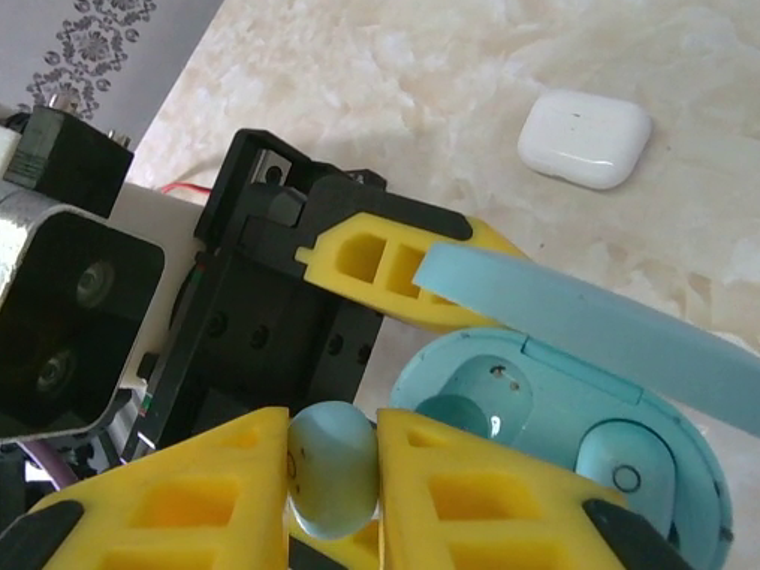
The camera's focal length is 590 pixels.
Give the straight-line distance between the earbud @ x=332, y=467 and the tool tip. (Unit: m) approx. 0.008 meters
